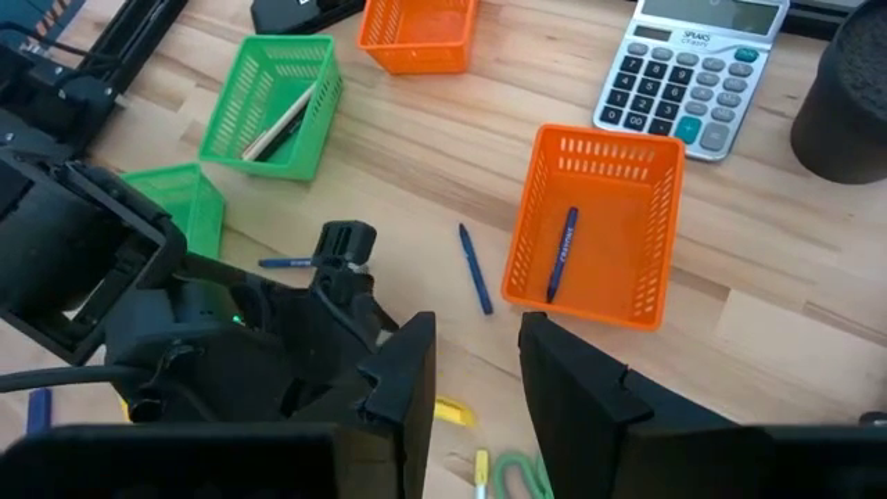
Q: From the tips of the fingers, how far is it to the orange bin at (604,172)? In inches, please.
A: 13.0
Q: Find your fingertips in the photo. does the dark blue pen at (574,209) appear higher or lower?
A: higher
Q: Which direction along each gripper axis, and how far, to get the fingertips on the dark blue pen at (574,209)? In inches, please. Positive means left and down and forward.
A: -4.2, 1.9, 11.3
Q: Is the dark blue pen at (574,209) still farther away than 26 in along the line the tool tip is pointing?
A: no
